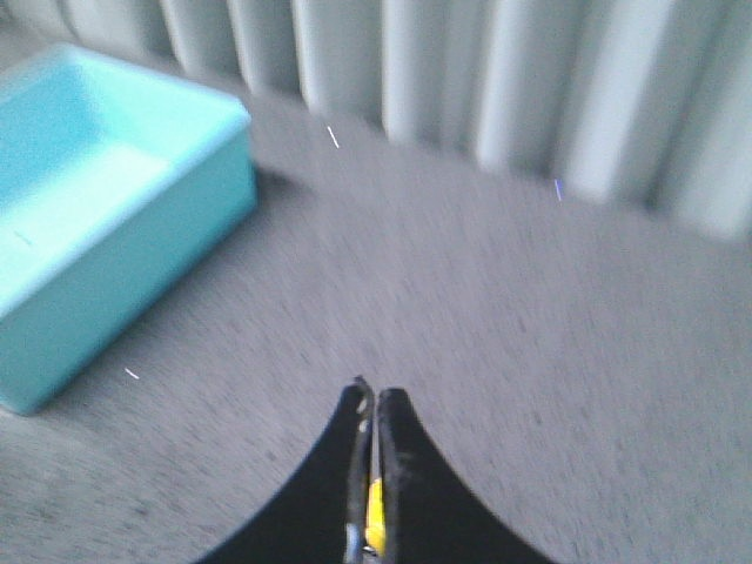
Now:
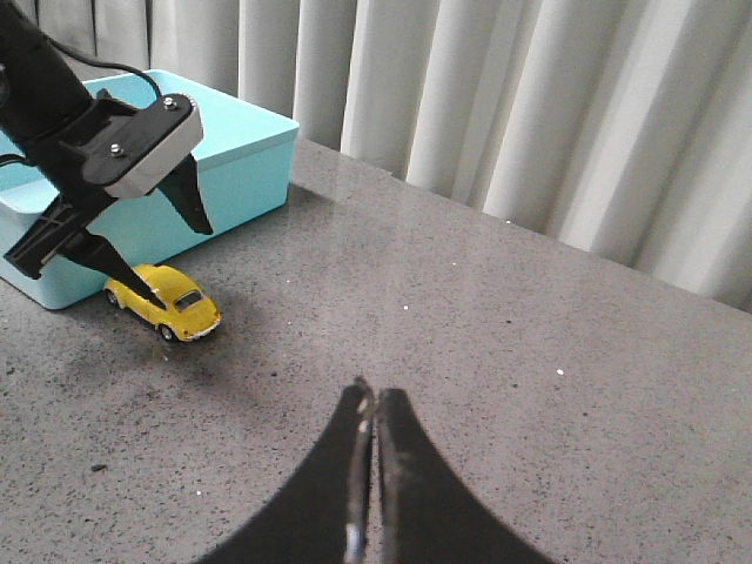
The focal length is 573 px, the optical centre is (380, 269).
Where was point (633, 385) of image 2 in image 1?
[668, 382]
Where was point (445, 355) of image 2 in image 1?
[457, 382]
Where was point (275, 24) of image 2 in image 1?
out of view
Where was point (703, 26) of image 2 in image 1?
out of view
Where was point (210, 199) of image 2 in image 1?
[165, 236]
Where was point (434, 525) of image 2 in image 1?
on the gripper
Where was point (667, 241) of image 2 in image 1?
[691, 175]
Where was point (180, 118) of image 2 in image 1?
moved
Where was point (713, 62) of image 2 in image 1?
out of view
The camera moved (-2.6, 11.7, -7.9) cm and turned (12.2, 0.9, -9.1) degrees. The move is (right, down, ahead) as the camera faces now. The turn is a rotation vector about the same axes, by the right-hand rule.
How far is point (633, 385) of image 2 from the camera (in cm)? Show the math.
In image 1: (668, 382)
Lens distortion: small
Without the rotation = (668, 382) rotated by (-12.2, -0.9, 9.1) degrees = (646, 563)
Shift in y = 563 - 385 = 178 px
Pixels from centre = 563 - 269 = 294 px
Depth = (focal length * move down - pixels from centre * move ahead) / shift = (573 * 11.7 - 294 * (-7.9)) / 178 = (6704.1 - (-2322.6)) / 178 = 9026.7 / 178 = 50.7 cm
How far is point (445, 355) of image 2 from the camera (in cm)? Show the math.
In image 1: (457, 382)
Lens distortion: small
Without the rotation = (457, 382) rotated by (-12.2, -0.9, 9.1) degrees = (423, 527)
Shift in y = 527 - 355 = 172 px
Pixels from centre = 527 - 269 = 258 px
Depth = (focal length * move down - pixels from centre * move ahead) / shift = (573 * 11.7 - 258 * (-7.9)) / 172 = (6704.1 - (-2038.2)) / 172 = 8742.3 / 172 = 50.8 cm
